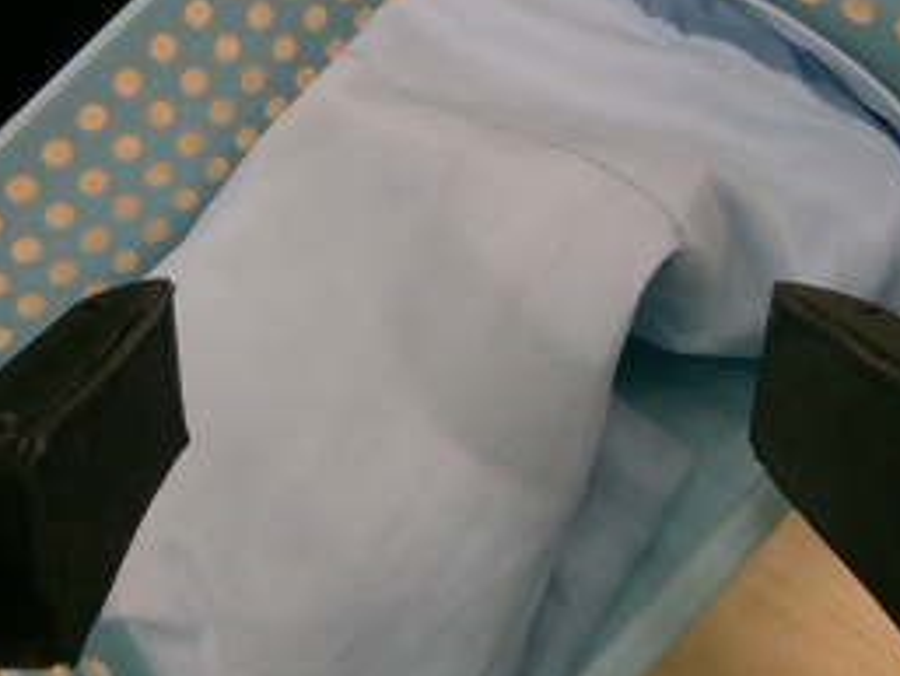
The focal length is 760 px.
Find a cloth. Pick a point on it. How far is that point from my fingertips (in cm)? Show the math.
Where the fingertips would meet: at (454, 313), depth ≈ 11.2 cm
Cloth: at (442, 285), depth ≈ 14.6 cm
Forward = object depth − fingertip depth = 14.6 − 11.2 = 3.4 cm
Right of the fingertips ≈ 0.0 cm
Down from the fingertips ≈ -0.3 cm
Total distance = √(forward² + right² + down²) = √(3.4² + 0.0² + (-0.3)²) = 3.4 cm
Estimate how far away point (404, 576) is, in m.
0.136
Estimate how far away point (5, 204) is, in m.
0.227
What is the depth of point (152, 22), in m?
0.226
